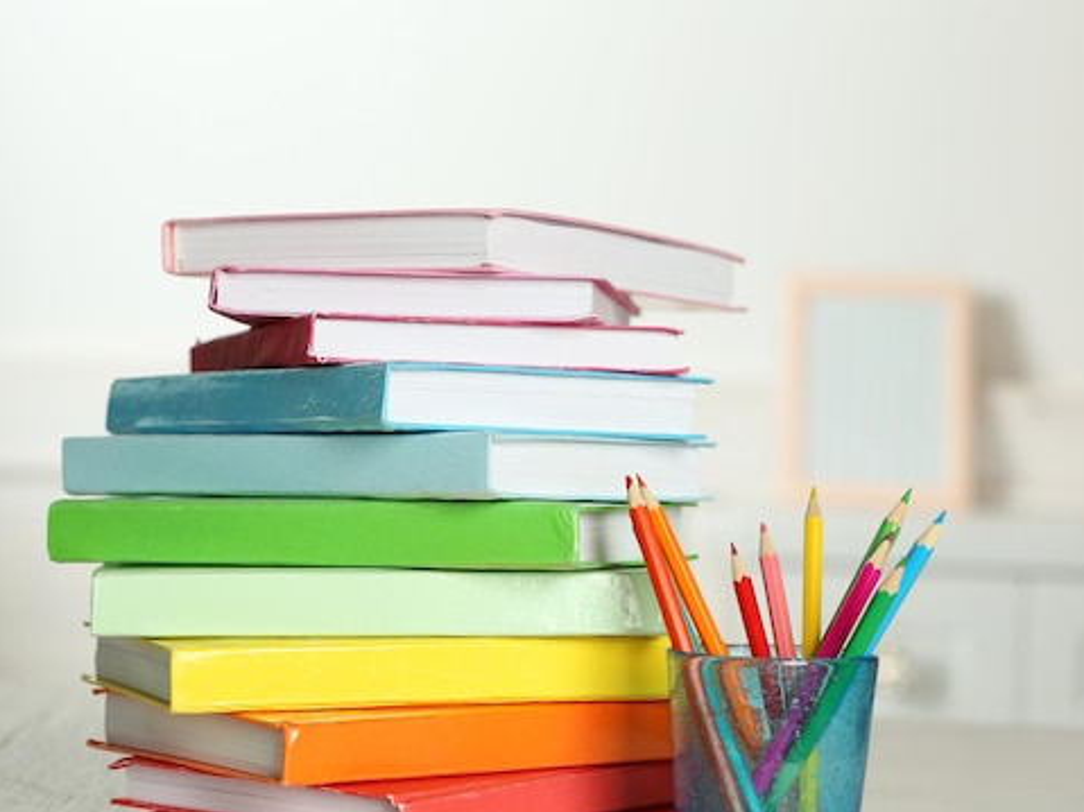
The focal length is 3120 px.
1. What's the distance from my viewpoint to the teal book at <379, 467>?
Roughly 1187 mm
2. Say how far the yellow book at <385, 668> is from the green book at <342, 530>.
Roughly 57 mm
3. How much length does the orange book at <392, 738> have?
Roughly 218 mm
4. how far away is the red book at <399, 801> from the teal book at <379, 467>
Roughly 134 mm
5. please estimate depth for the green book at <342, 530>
Roughly 1197 mm
